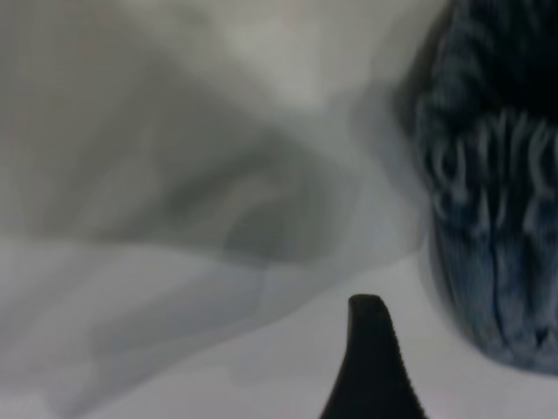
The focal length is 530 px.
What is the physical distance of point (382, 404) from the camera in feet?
0.271

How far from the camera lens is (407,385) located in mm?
90

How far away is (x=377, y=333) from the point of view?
106 mm

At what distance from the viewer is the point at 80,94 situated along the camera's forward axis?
0.362 feet

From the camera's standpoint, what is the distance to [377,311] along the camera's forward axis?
11.8cm
